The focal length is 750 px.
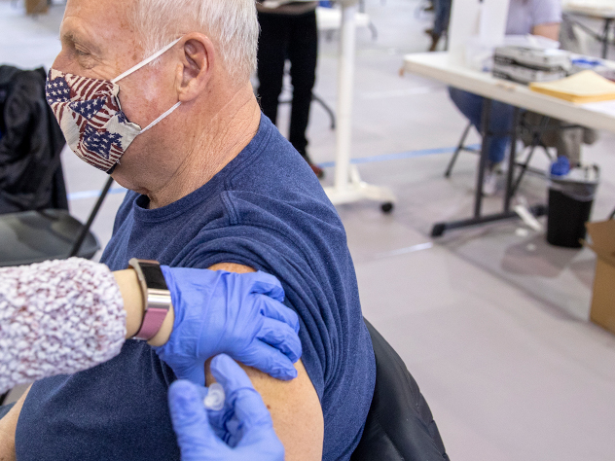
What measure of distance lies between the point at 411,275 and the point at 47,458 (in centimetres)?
227

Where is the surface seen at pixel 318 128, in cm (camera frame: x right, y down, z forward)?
(7, -71, 521)

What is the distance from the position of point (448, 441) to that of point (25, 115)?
1614 millimetres

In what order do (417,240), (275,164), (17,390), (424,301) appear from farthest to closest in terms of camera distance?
(417,240) → (424,301) → (17,390) → (275,164)

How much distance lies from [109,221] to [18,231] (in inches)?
53.1

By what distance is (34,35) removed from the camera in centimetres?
843

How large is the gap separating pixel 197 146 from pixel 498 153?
10.5ft

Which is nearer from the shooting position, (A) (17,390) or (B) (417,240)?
(A) (17,390)

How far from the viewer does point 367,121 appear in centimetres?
546

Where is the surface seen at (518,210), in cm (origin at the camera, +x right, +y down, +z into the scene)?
(99, -10, 367)

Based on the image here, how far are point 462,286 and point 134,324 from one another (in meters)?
2.47

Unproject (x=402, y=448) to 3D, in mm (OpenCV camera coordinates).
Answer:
(115, 267, 942)

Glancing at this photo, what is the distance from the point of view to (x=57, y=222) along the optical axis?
2295 millimetres

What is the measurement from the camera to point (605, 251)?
267 cm

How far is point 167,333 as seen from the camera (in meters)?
0.74

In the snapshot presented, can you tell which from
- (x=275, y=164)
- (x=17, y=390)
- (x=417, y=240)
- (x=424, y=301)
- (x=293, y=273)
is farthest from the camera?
(x=417, y=240)

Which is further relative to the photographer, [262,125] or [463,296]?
[463,296]

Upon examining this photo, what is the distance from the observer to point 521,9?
3.76 m

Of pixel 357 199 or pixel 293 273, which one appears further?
pixel 357 199

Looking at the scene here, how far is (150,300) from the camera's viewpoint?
0.72m

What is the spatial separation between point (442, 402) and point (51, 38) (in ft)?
24.0

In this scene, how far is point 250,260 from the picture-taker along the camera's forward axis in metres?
0.90

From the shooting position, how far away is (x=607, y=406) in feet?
7.64
